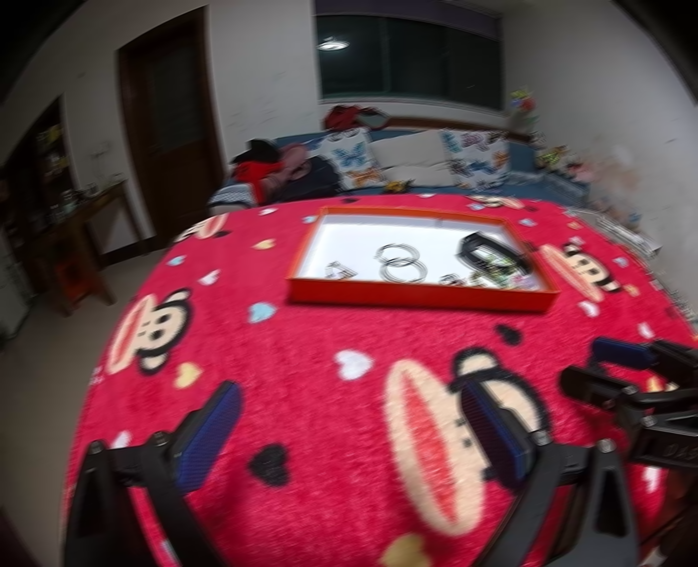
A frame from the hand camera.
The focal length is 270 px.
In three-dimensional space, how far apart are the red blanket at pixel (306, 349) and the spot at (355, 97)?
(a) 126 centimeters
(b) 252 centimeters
(b) 252 centimeters
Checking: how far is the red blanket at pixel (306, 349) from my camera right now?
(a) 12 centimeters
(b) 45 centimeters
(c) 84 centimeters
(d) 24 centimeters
(d) 24 centimeters
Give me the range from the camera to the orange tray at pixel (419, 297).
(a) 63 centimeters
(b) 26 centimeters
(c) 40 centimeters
(b) 26 centimeters
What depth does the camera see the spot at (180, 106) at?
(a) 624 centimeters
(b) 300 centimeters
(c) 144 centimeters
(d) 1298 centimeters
(c) 144 centimeters
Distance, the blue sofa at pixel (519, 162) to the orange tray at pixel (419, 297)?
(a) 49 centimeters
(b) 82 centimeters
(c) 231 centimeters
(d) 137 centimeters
(c) 231 centimeters
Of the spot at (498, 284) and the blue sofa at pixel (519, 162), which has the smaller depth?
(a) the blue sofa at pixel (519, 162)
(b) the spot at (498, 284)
(b) the spot at (498, 284)
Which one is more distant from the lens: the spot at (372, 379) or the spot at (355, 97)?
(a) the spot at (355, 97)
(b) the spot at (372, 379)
(a) the spot at (355, 97)
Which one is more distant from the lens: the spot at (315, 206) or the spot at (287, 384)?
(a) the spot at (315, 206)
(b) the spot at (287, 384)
(a) the spot at (315, 206)
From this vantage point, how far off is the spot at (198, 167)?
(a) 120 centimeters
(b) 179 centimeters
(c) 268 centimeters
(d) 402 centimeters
(b) 179 centimeters
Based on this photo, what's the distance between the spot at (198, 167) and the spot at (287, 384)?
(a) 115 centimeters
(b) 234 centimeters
(b) 234 centimeters
